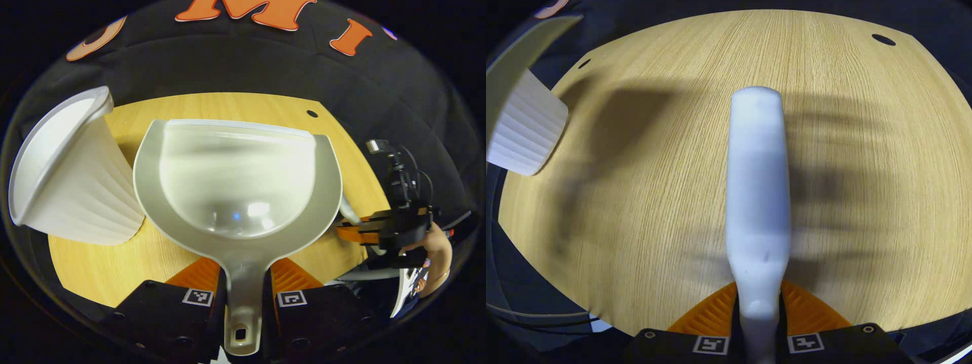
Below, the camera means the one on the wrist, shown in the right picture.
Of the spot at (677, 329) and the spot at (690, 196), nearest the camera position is the spot at (677, 329).
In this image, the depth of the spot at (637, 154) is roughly 7.7 in.
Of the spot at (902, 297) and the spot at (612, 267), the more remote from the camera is the spot at (612, 267).
